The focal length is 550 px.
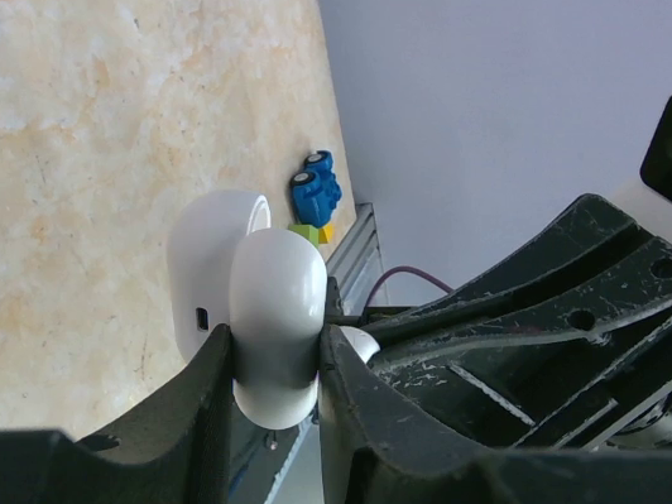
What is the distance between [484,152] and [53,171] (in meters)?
0.609

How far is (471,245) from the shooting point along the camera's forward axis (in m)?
0.851

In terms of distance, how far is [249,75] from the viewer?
518 millimetres

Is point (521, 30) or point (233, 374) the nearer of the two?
point (233, 374)

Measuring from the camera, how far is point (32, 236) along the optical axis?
0.281m

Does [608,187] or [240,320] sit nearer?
[240,320]

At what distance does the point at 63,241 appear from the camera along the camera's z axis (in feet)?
0.986

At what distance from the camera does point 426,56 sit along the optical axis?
2.418ft

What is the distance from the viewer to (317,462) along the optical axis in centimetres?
62.8

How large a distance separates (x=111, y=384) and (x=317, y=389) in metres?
0.238

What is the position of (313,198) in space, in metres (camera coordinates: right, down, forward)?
(-0.025, -0.056, 0.585)

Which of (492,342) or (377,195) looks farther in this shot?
(377,195)

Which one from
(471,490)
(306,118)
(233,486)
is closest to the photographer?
(471,490)

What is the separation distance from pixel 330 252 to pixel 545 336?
524 mm

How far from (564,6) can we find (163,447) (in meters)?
0.739

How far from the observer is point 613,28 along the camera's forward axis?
0.672 meters

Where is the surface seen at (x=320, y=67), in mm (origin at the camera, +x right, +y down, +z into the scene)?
(-22, -230, 691)

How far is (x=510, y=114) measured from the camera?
0.744 metres

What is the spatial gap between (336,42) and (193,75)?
0.370 m

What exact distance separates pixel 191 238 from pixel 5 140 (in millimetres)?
196

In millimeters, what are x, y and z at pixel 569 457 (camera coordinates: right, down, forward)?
(14, 13, 35)

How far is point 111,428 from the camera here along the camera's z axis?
0.078 meters

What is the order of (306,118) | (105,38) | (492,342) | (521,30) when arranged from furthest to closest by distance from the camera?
(521,30), (306,118), (105,38), (492,342)
